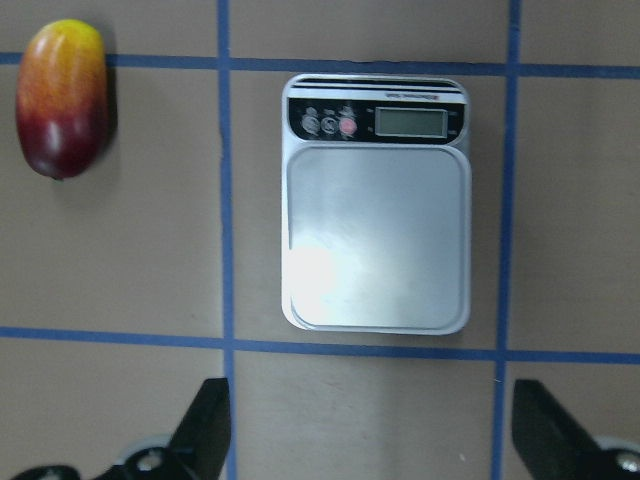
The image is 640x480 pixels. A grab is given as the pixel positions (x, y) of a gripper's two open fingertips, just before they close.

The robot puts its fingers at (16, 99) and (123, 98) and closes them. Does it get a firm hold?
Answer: Yes

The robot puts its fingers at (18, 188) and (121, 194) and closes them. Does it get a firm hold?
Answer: No

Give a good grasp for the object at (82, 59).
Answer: [[16, 69], [123, 77]]

